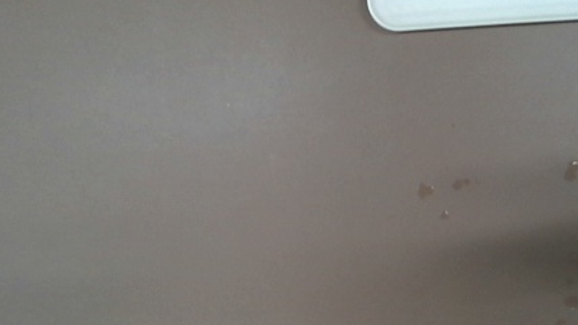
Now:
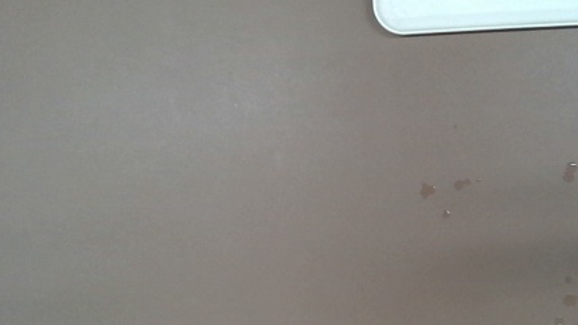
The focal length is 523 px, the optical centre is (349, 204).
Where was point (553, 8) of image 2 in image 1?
[553, 2]
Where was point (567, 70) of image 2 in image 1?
[569, 66]
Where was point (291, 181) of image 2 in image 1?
[285, 183]
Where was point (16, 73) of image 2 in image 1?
[4, 74]
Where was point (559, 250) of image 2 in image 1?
[561, 250]
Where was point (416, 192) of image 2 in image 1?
[413, 193]
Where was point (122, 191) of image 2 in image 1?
[115, 194]
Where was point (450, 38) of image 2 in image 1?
[448, 34]
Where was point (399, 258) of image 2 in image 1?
[397, 260]
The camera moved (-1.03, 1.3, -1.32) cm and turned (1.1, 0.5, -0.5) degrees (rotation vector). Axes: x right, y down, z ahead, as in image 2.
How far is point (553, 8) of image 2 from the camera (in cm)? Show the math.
Same point in image 1: (553, 2)
Lens distortion: small
With the camera's turn undone = (553, 2) rotated by (-1.1, -0.5, 0.5) degrees = (548, 16)
Disparity in y = 16 - 8 = 8 px, too small to triangulate
Depth by eye ≈ 57.9 cm
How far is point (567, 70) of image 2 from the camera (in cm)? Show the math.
Same point in image 1: (569, 66)
Lens distortion: small
With the camera's turn undone = (569, 66) rotated by (-1.1, -0.5, 0.5) degrees = (564, 79)
Disparity in y = 79 - 70 = 9 px, too small to triangulate
Depth by eye ≈ 58.9 cm
